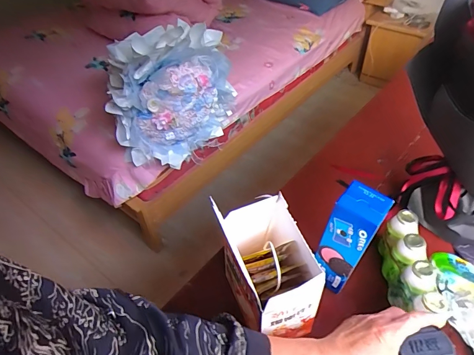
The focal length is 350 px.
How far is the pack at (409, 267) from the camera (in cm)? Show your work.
Endpoints: (401, 209), (437, 313)
True span ~ 15.5 cm
Span in pixels = sqrt((437 - 401)**2 + (313 - 209)**2) = 110 px
Depth = focal length * true span / span in pixels = 350 * 15.5 / 110 = 49.3 cm
